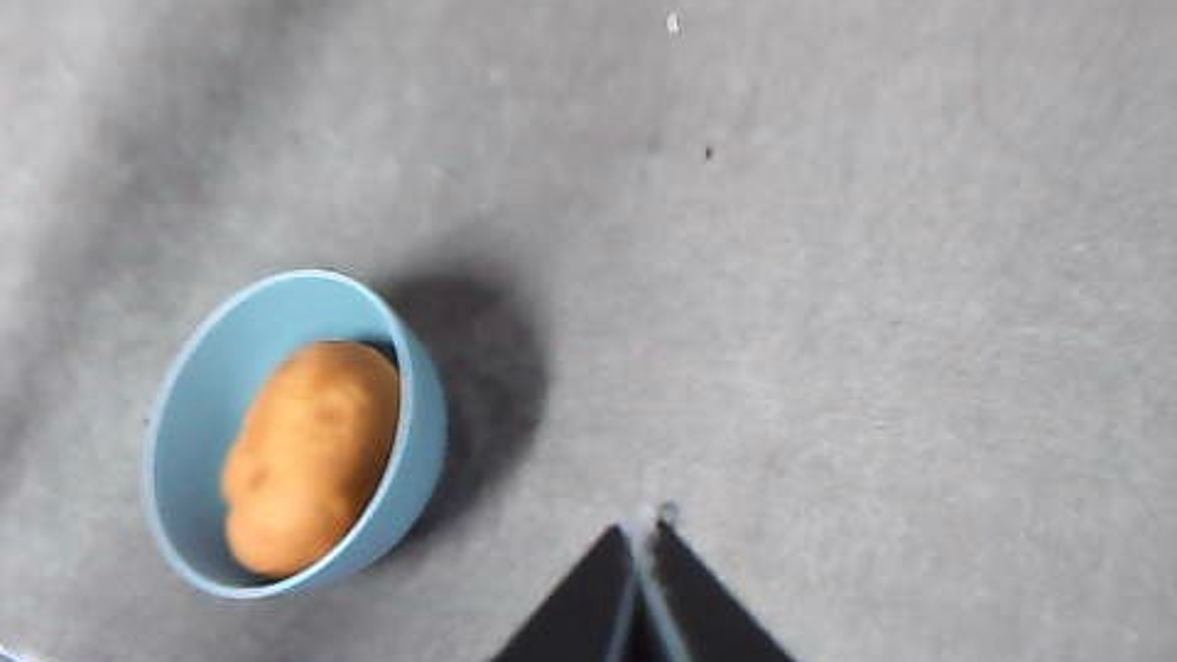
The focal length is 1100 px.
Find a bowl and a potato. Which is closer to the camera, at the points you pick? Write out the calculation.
Bowl: pixel (288, 310), depth: about 43.1 cm
Potato: pixel (310, 452), depth: about 38.6 cm
Compare the depths: 38.6 < 43.1
Closer to the camera: potato
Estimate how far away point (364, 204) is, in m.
0.49
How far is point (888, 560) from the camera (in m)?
0.35
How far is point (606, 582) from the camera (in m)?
0.11
